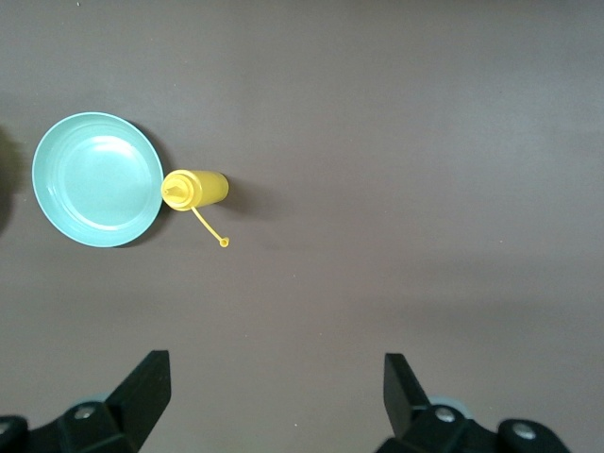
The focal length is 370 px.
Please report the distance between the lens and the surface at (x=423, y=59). About 52.0cm
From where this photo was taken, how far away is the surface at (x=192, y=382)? About 61.1cm
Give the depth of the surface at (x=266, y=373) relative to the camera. About 60.3cm
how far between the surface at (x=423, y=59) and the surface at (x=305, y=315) About 42.2cm
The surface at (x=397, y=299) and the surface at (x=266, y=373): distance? About 24.7cm
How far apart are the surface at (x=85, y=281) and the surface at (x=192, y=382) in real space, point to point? About 24.3cm
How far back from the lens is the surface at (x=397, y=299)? About 57.5cm
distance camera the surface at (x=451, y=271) About 56.5cm
